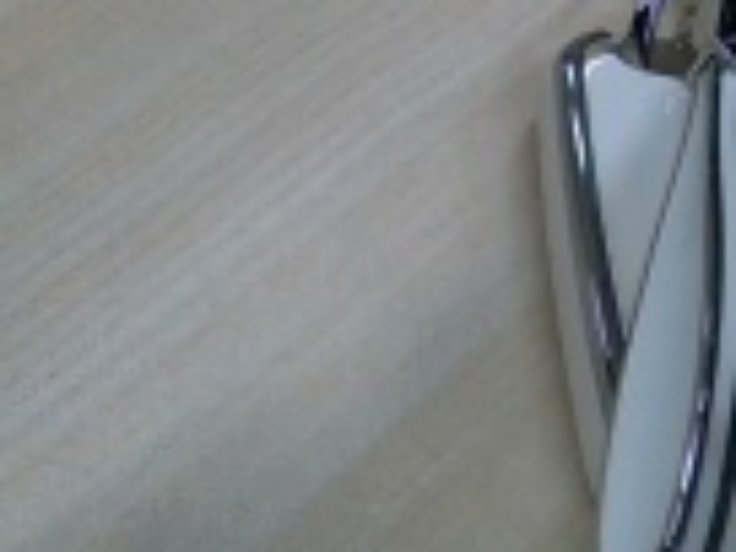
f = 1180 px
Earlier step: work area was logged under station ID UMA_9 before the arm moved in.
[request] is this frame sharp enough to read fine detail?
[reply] No, the image is blurry and low in detail throughout.
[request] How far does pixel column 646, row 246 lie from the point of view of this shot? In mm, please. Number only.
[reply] 143
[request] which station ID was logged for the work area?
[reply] The work area was logged under station ID UMA_9.
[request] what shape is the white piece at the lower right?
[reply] Long and curved, tapering toward the top
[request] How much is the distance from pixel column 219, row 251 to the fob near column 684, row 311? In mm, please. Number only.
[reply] 56
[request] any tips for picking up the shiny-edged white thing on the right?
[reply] Grip gently, smooth surface may slip
